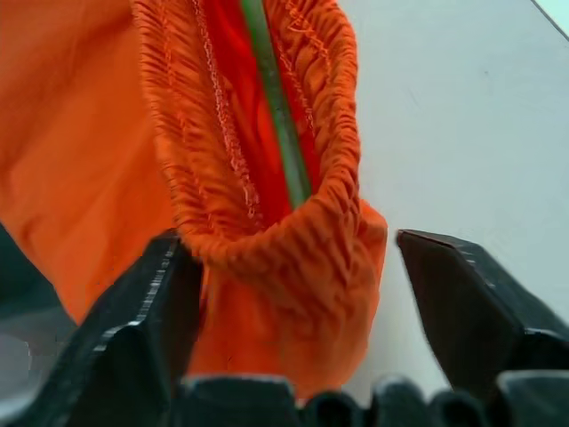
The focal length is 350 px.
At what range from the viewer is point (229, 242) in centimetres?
7.2

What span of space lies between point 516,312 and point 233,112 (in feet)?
0.316

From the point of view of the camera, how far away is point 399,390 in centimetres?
6.1

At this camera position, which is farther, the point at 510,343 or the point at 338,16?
the point at 338,16

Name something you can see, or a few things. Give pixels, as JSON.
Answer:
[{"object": "wire", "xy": [276, 107]}]

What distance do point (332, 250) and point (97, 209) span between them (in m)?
0.141

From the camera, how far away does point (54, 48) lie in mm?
179

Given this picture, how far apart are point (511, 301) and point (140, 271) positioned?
0.229ft

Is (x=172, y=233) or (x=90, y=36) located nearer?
(x=172, y=233)

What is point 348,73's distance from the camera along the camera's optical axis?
9.6 cm

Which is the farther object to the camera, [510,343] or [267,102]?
[267,102]

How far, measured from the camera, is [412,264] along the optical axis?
0.306ft

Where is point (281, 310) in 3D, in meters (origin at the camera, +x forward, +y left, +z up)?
(0.087, 0.000, -0.024)

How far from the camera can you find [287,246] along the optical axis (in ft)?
0.224

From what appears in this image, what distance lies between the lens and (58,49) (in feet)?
0.588

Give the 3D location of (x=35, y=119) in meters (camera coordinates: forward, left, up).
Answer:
(0.181, 0.127, 0.048)

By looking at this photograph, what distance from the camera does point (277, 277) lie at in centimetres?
7.4
